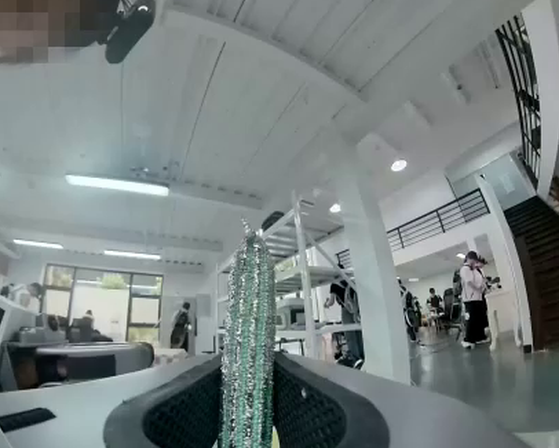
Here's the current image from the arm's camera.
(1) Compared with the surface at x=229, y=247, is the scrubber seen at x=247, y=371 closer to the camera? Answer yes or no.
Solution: yes
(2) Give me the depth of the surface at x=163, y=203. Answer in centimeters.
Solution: 296.4
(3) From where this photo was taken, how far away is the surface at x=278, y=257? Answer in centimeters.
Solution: 243.3
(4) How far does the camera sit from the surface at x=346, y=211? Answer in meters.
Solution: 1.705
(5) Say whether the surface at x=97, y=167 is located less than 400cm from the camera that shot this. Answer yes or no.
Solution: yes
